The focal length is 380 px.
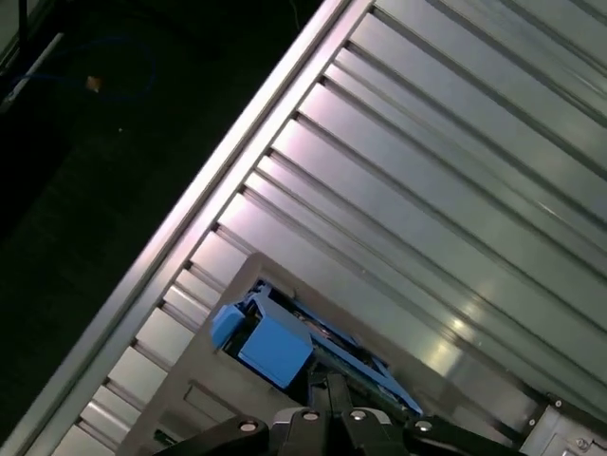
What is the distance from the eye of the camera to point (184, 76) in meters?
1.101

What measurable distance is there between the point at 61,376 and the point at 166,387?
90 millimetres

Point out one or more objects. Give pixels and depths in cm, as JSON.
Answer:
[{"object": "disk", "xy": [273, 347], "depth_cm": 16.2}]

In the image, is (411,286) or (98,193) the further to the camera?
(98,193)

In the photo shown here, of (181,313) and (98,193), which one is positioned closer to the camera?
(181,313)

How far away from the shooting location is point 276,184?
0.326 metres

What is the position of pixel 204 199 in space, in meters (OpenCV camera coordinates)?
(-0.087, -0.029, 0.328)

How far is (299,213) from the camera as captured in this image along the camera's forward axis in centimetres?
32.4

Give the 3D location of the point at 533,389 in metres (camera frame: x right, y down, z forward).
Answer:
(0.201, 0.137, 0.326)

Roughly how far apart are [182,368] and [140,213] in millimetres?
871

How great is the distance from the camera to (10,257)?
1064 mm

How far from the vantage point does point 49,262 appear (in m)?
1.067

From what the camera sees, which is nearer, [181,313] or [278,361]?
[278,361]

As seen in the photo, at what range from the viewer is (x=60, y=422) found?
0.310 m

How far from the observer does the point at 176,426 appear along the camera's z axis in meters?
0.292

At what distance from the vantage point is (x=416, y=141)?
1.080 feet

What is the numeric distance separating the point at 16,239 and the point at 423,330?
1.192 metres

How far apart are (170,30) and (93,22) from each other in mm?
226
